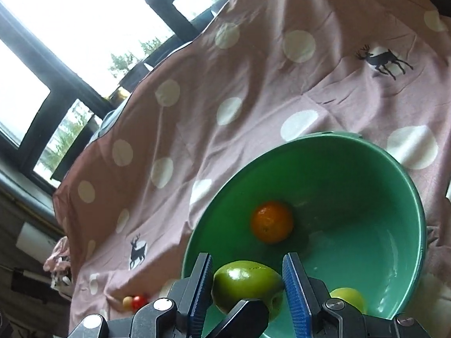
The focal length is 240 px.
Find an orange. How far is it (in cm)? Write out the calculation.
Pixel: (271, 221)
Opposite edges: (252, 230), (292, 214)
Apparent span = sqrt((292 - 252)^2 + (230 - 214)^2) = 43 px
Physical span ≈ 4.5 cm
Distance from the camera = focal length * physical span / apparent span = 240 * 4.5 / 43 = 25.1 cm
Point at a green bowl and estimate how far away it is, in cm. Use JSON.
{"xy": [358, 233], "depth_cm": 20.9}
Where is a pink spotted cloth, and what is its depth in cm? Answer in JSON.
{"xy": [275, 71], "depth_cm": 42.9}
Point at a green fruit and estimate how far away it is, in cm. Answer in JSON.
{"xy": [239, 281], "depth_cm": 10.3}
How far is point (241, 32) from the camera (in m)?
0.443
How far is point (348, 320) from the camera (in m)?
0.067
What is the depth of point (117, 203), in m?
0.604
